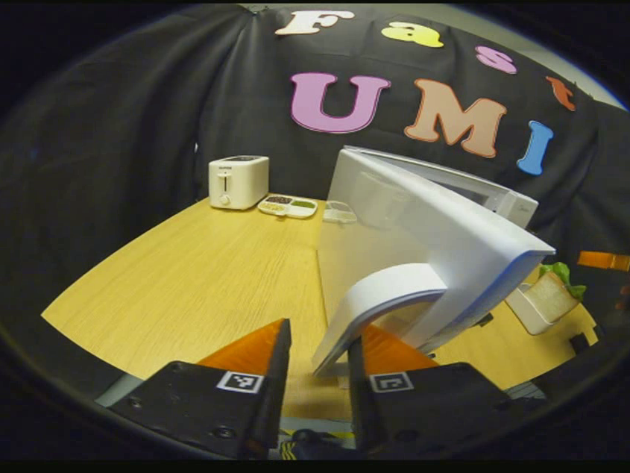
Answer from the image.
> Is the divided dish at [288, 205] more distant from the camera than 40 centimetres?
Yes
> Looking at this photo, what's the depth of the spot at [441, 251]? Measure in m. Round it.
Around 0.11 metres
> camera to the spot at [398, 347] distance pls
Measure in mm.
Around 102 millimetres
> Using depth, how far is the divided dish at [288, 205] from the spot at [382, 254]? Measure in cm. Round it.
Around 55 centimetres
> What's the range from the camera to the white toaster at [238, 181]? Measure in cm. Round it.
Around 61 centimetres
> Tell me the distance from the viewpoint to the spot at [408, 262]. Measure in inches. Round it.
Around 5 inches
